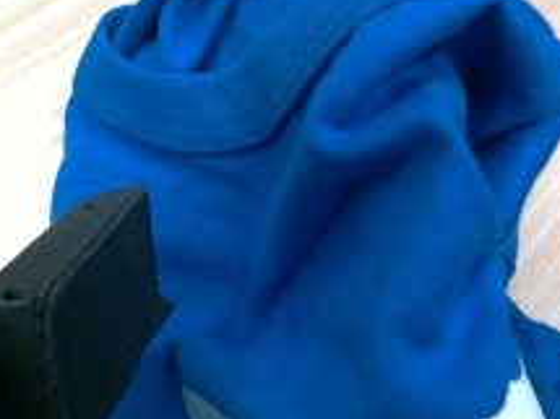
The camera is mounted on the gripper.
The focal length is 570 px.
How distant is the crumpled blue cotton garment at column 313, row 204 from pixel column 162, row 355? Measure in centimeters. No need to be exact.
They're about 4 cm apart.
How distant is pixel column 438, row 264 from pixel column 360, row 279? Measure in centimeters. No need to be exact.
They're about 1 cm apart.
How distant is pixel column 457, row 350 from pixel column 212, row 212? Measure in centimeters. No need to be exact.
They're about 7 cm apart.
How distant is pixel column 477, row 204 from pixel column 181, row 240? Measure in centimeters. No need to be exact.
They're about 7 cm apart.
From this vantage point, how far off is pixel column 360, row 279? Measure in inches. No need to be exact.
That's 3 in.
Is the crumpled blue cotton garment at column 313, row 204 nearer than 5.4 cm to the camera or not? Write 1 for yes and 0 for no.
0
